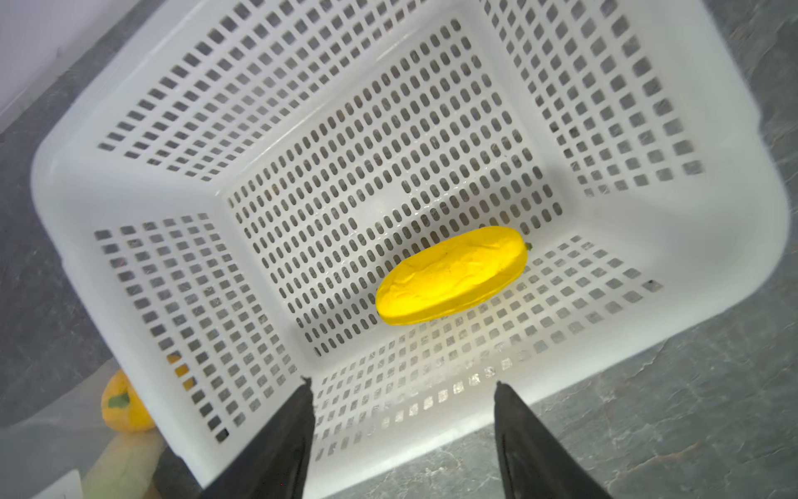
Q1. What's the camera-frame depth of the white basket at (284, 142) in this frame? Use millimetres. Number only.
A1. 252

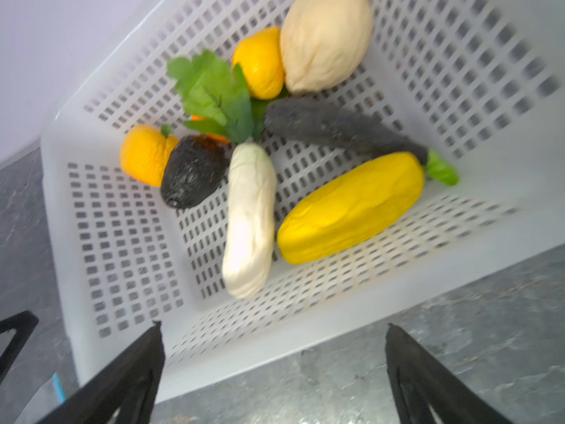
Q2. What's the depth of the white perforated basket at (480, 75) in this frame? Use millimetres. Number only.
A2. 137

